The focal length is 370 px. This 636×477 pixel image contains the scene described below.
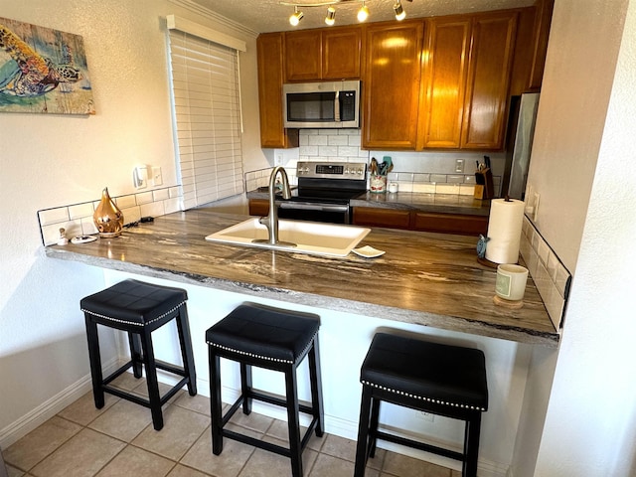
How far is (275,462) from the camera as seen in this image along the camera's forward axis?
172 cm

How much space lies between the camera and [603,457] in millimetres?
1116

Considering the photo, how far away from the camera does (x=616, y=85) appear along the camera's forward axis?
868 mm

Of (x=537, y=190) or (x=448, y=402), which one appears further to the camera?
(x=537, y=190)

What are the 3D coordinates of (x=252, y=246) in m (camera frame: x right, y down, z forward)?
(-0.32, 0.04, 1.84)

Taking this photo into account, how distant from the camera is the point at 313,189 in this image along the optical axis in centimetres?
372

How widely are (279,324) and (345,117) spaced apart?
2.19 meters

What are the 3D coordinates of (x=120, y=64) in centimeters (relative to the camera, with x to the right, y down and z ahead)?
(-112, -99, 213)

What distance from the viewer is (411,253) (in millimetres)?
1729

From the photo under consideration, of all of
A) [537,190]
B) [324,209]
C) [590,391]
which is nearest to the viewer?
[590,391]

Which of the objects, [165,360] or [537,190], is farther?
[165,360]

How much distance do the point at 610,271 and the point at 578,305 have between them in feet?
0.38

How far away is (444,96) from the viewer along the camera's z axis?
9.76 feet

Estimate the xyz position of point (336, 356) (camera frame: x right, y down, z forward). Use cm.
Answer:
(9, 55, 174)

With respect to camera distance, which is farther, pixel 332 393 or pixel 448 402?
pixel 332 393

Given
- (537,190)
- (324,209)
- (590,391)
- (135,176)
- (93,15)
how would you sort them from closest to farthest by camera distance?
(590,391) → (537,190) → (93,15) → (135,176) → (324,209)

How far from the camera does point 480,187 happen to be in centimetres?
319

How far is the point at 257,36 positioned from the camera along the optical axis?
3.36m

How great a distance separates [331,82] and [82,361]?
2.73m

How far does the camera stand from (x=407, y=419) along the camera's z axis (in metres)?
1.69

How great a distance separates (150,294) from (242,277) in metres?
0.73

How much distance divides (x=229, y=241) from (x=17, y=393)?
1.27 m

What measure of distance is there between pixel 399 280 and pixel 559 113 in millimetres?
809
